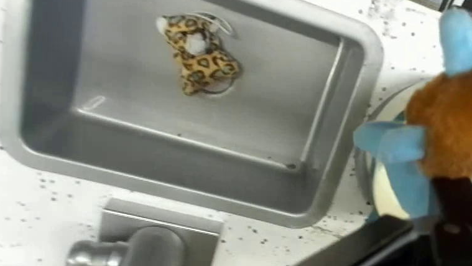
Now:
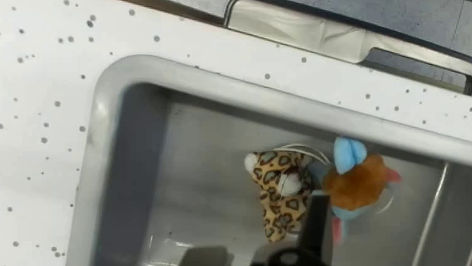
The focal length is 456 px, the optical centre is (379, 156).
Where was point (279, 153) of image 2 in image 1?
[186, 17]
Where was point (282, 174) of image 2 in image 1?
[188, 34]
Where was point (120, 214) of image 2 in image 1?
[46, 57]
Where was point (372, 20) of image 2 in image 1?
out of view
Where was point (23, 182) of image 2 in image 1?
out of view
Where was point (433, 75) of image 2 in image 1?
out of view
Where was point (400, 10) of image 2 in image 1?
out of view
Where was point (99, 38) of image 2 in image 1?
out of view
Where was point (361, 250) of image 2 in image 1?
[266, 111]
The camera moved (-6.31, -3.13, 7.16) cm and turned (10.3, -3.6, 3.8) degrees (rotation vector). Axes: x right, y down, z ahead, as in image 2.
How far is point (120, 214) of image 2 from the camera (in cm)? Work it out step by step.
In image 1: (46, 57)
Lens distortion: small
With the camera's turn undone = (46, 57) rotated by (-10.3, 3.6, -3.8) degrees = (91, 163)
Disparity in y = 163 − 214 = -51 px
Pixels from centre = 163 − 156 = 7 px
Depth = (focal length × move down − pixels from centre × move ahead) / disparity = (456 × (-3.13) − 7 × 7.16) / (-51) = (-1427.28 − 50.12) / (-51) = -1477.4 / (-51) = 29.0 cm
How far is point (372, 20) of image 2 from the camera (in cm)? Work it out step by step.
In image 1: out of view, so can't triangulate
Depth by eye ≈ 81.2 cm
